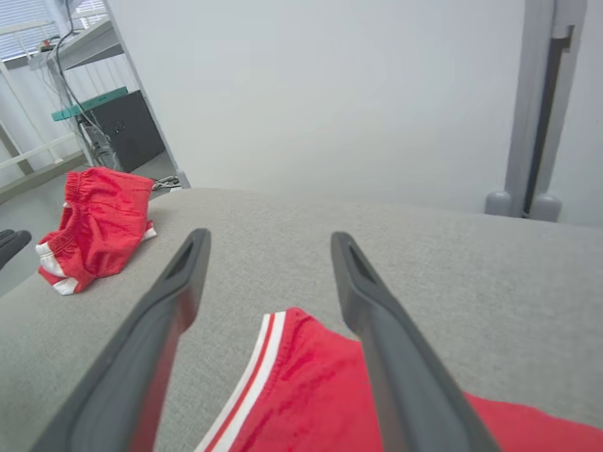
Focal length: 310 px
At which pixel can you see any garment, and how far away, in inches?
(313, 402), 6.8 in

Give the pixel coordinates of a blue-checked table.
No blue-checked table in view

